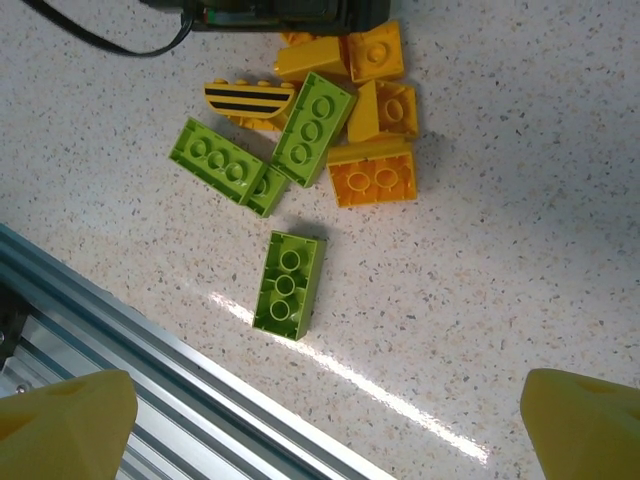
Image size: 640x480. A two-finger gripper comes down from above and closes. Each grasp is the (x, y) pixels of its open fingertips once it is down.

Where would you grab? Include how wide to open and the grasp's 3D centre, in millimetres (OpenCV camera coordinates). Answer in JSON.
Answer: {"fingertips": [[257, 273], [333, 293]], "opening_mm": 54, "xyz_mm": [-18, 26, 259]}

